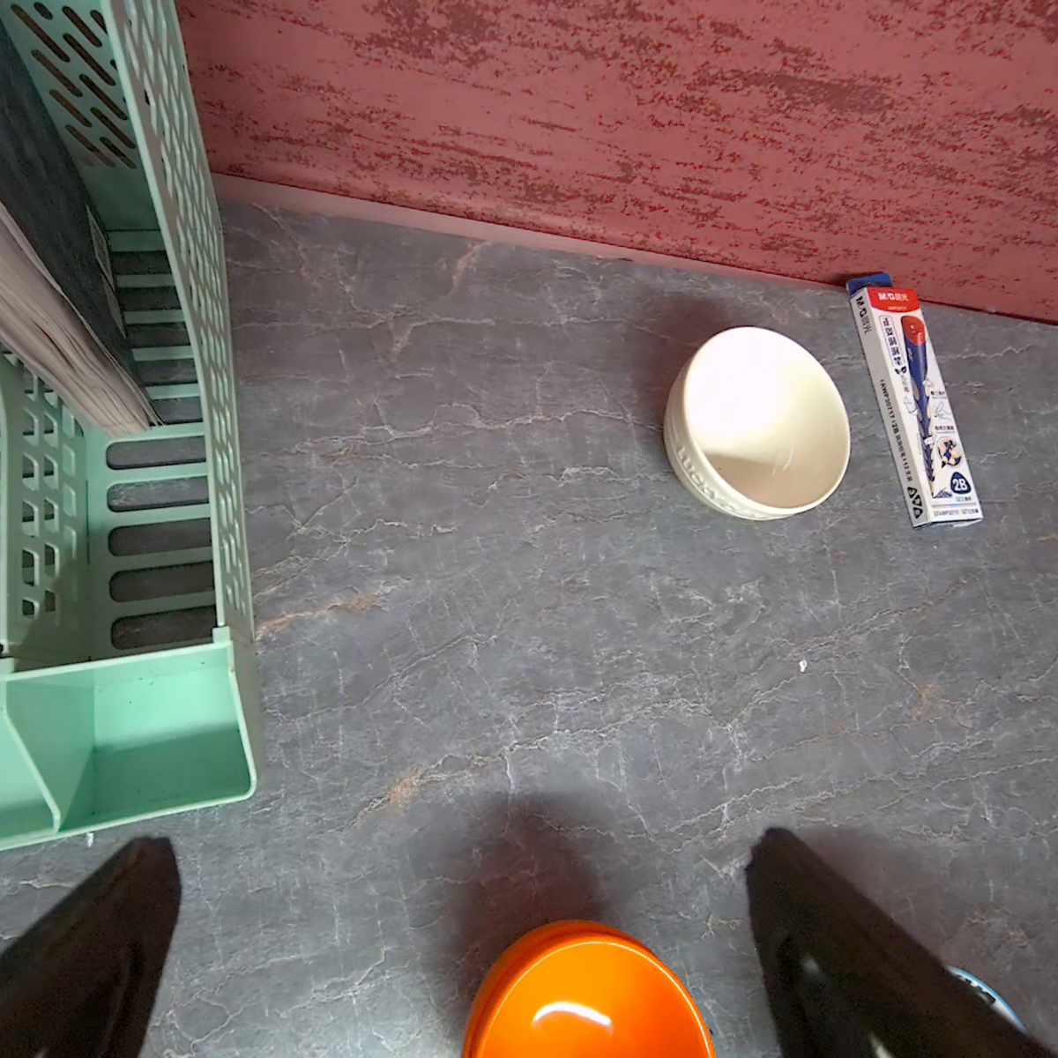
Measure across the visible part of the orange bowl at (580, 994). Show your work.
Real size ≈ 9.3 cm
Opposite edges: (480, 989), (685, 989)
Apparent size = 685 - 480 = 205 px
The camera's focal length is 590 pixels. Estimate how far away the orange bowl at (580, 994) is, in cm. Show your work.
Depth = focal length * real size / apparent size = 590 * 9.3 / 205 = 26.8 cm
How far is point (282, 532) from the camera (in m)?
0.35
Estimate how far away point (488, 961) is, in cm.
31.6
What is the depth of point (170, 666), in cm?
27.0
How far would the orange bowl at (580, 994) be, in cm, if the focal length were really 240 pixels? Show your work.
Depth = focal length * real size / apparent size = 240 * 9.3 / 205 = 10.9 cm
